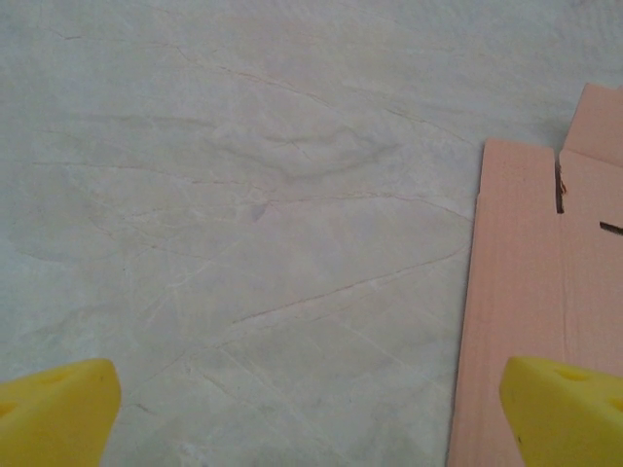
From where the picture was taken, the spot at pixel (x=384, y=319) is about six inches away.
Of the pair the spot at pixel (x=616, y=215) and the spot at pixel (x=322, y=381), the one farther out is the spot at pixel (x=616, y=215).
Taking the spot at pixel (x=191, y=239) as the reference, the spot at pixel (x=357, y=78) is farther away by three inches.
